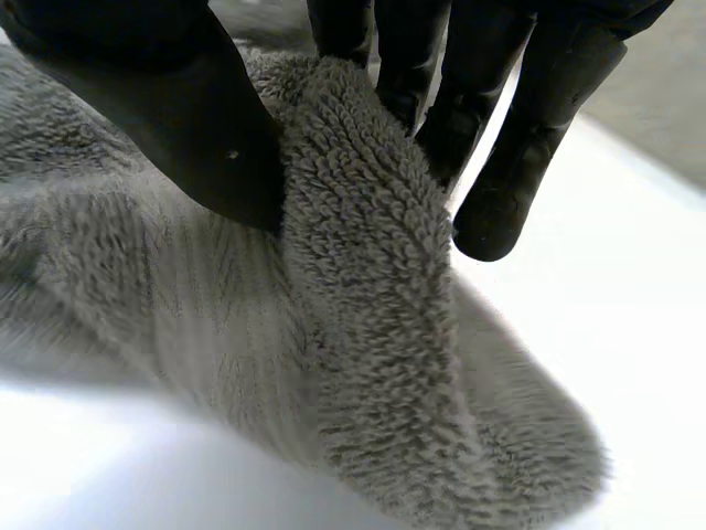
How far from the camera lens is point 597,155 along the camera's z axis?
569 millimetres

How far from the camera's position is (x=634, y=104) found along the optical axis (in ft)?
2.134

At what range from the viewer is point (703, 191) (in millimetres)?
599

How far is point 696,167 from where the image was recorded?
60.2 centimetres
